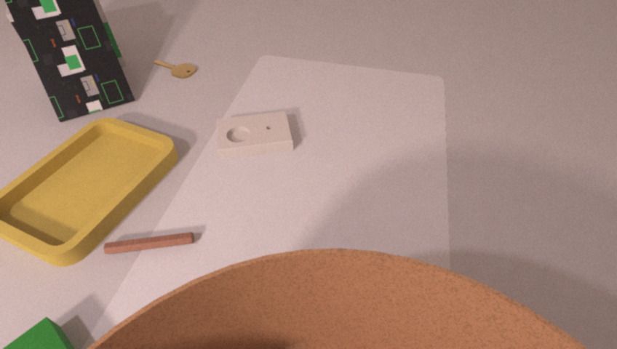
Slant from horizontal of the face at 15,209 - 1°
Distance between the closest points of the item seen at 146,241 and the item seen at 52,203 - 0.009 metres
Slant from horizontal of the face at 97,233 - 90°
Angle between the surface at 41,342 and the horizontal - 0°
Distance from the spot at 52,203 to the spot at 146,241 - 0.095 metres
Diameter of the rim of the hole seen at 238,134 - 0.022 metres
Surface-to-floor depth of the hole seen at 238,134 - 0.005 metres
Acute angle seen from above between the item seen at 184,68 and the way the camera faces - 62°
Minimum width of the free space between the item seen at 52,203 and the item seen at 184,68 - 0.096 metres
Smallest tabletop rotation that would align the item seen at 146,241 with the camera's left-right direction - 9°
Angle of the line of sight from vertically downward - 42°
